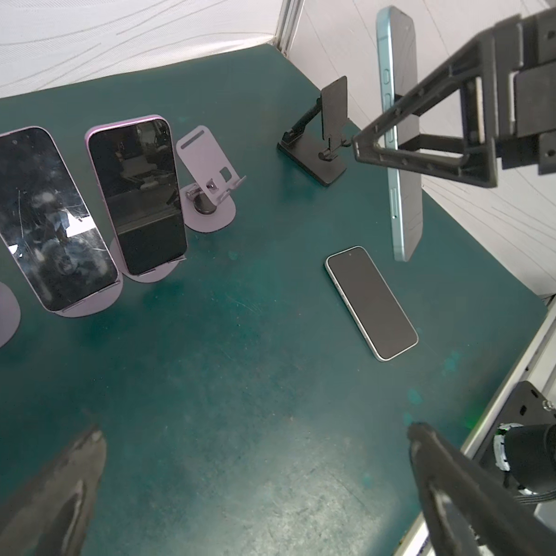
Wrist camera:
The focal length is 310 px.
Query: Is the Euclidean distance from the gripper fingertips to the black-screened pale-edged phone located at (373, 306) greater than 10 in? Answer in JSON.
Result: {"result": true}
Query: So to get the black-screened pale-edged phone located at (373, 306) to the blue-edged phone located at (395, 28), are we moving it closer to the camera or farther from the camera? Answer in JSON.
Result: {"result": "closer"}
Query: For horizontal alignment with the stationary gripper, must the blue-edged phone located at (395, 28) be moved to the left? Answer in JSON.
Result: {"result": true}
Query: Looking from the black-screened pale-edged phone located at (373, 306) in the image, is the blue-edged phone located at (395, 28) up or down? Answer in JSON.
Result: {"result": "up"}
